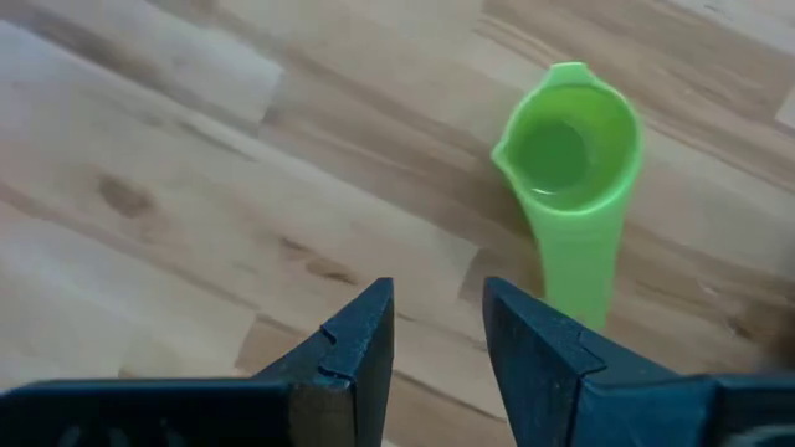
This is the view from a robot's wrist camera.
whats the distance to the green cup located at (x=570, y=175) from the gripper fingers 14.6 cm
